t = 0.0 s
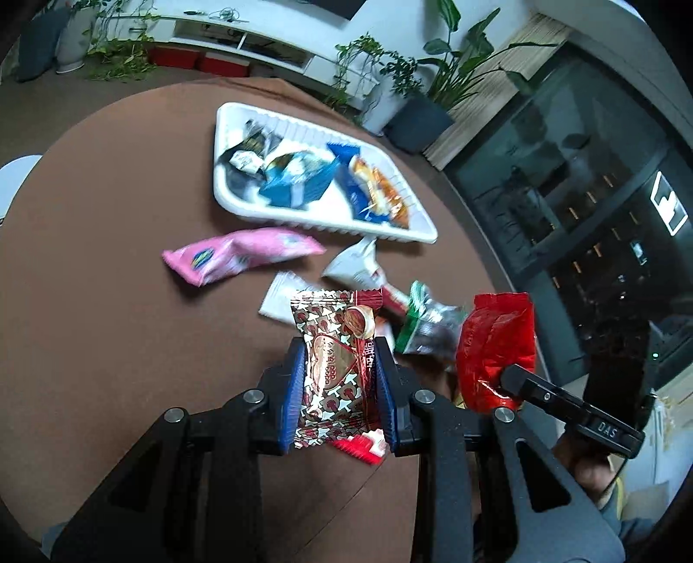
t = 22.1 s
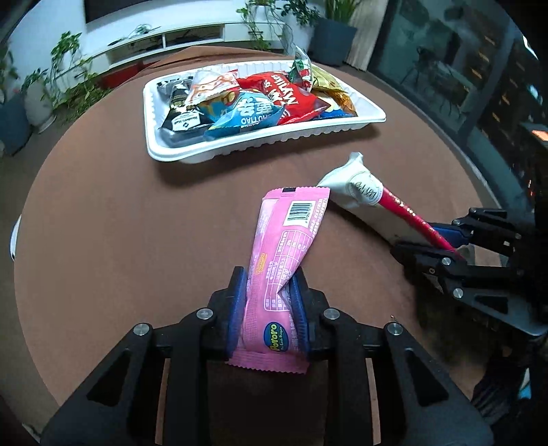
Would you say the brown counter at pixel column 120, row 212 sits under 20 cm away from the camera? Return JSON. {"answer": true}
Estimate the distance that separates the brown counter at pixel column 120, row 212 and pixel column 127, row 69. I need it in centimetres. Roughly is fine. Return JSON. {"answer_cm": 197}
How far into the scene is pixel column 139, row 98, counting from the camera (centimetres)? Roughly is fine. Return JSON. {"answer_cm": 21}
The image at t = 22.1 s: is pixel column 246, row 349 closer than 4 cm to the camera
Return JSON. {"answer": false}
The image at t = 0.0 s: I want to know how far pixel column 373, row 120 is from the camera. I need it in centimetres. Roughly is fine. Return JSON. {"answer_cm": 201}
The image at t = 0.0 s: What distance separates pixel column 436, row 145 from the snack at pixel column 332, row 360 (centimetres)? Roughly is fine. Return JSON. {"answer_cm": 293}
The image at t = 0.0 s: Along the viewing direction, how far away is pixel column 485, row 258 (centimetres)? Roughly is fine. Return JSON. {"answer_cm": 216}
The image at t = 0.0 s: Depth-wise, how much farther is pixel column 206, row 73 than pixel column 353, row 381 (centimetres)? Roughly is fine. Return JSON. {"answer_cm": 118}
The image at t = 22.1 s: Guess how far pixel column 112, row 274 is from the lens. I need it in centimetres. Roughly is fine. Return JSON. {"answer_cm": 11}
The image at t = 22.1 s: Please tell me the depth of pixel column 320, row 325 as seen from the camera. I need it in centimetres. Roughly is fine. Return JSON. {"answer_cm": 7}
